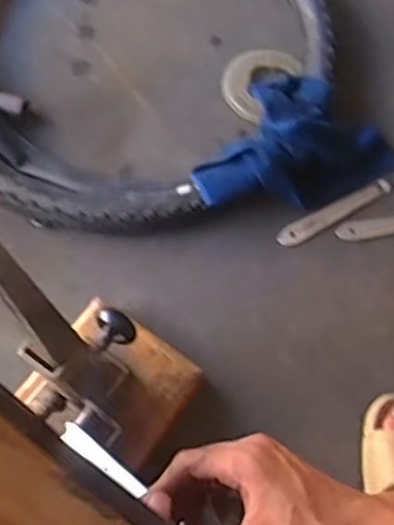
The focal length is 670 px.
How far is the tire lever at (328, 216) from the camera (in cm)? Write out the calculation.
Endpoints: (278, 242), (392, 185)
Real span ≈ 19.7 cm
Apparent span = √((392 - 278)² + (242 - 185)²) = 127 px
Depth = focal length × real span / apparent span = 670 × 19.7 / 127 = 103.9 cm
